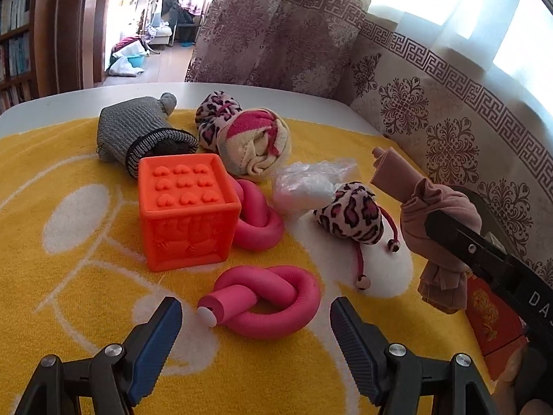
[request] For a two-finger grasp, how wide is the small box at <188, 201>?
[reply] In reality, the small box at <188, 201> is 5.3cm wide.
[request] If I'm looking through this camera, how far away is the blanket at <295, 403>?
[reply] As far as I can tell, the blanket at <295, 403> is 11.5cm from the camera.
